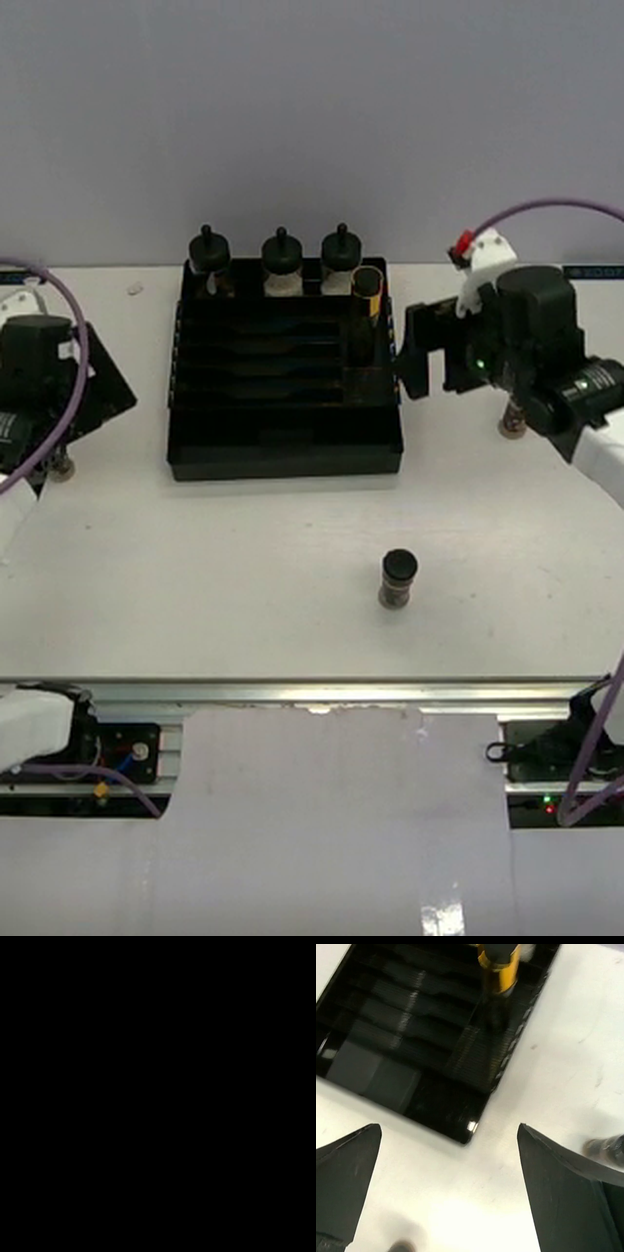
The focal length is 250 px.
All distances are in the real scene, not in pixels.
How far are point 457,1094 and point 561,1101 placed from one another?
16.0 centimetres

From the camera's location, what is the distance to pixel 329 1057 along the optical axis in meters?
0.437

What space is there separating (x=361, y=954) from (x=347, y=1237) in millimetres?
474

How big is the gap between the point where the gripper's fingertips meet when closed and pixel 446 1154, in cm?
25.0

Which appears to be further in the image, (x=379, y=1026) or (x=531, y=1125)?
(x=379, y=1026)

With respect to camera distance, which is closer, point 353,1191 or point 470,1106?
point 353,1191

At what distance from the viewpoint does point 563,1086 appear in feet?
1.296

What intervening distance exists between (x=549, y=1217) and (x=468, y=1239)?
0.307 meters

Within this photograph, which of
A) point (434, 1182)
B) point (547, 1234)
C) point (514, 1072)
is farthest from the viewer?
point (514, 1072)

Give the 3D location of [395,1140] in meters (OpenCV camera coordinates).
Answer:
(-0.120, 0.069, 0.399)

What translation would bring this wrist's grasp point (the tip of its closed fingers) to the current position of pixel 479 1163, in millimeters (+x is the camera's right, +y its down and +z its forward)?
(27, 80, 233)

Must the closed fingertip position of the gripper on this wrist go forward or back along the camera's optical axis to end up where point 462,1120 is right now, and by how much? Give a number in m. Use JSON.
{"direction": "forward", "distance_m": 0.244}

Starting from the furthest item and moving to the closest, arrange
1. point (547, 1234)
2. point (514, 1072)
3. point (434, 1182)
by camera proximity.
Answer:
point (514, 1072)
point (434, 1182)
point (547, 1234)

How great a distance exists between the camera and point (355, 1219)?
0.111 metres

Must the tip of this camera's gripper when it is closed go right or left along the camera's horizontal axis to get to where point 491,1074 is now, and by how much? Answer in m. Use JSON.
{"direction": "right", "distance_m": 0.045}

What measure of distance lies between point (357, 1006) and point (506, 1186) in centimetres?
38.1

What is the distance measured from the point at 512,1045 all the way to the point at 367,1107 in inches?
10.10

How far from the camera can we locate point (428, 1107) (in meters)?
0.403

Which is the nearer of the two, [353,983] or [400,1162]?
[400,1162]

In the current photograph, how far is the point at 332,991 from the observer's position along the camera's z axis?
412mm

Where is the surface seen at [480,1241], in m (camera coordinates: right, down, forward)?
(0.015, 0.208, 0.358)

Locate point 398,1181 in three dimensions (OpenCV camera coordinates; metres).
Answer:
(-0.112, 0.131, 0.386)

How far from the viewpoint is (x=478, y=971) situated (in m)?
0.417

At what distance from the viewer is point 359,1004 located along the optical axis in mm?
425

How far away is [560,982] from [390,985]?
11.50 inches

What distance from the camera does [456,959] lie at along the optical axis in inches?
16.97

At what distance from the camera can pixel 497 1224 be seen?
36.1cm
